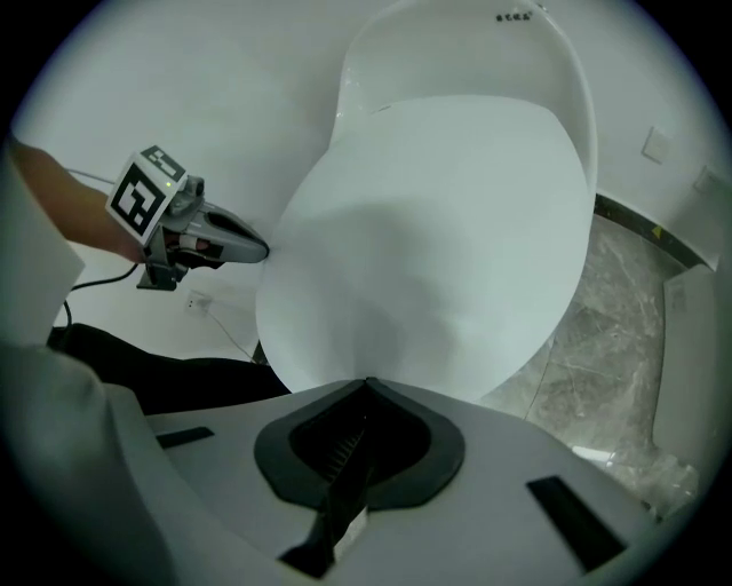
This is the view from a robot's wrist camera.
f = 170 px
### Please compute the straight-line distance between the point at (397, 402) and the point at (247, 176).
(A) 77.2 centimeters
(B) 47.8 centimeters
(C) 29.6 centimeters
A

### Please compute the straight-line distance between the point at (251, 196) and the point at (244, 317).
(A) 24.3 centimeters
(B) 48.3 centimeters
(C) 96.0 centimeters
B

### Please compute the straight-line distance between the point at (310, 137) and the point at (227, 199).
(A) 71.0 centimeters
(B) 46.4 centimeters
B

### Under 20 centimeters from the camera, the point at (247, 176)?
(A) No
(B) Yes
A

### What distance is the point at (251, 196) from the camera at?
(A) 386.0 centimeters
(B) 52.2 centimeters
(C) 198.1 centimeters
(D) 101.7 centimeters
B

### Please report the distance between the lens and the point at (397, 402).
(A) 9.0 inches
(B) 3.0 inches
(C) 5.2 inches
B

